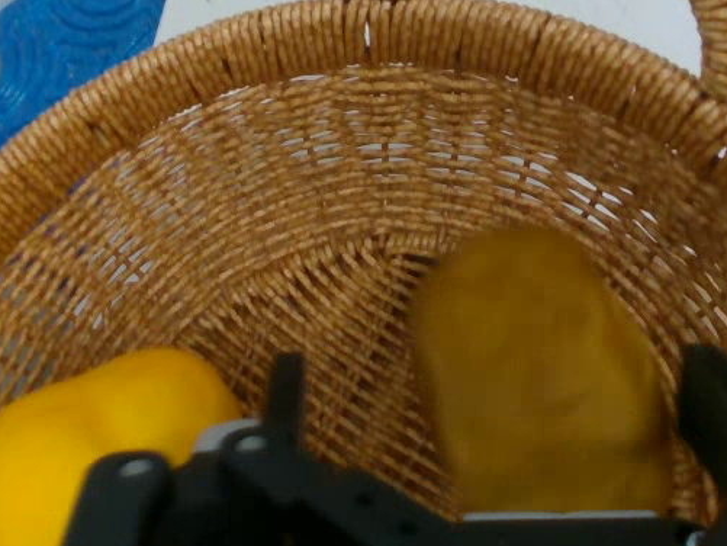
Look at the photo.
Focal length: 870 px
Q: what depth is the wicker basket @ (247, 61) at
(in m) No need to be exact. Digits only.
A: 0.26
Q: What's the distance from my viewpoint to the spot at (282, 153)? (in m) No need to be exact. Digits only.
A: 0.29
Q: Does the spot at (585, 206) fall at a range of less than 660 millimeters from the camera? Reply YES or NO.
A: YES
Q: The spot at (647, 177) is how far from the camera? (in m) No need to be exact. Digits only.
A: 0.24
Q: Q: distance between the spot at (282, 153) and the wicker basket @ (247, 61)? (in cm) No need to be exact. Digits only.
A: 4
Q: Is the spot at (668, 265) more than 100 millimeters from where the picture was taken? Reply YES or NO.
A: YES
